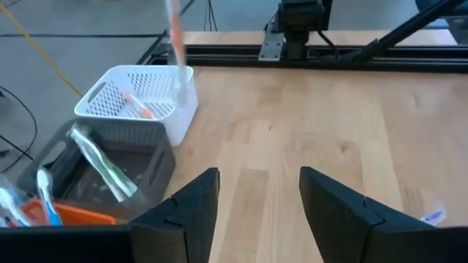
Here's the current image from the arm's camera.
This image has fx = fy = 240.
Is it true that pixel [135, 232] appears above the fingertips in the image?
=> No.
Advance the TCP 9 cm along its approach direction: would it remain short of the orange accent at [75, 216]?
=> Yes.
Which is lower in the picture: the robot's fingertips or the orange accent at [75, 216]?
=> The orange accent at [75, 216] is lower in the picture.
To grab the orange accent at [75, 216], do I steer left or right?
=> That's left.
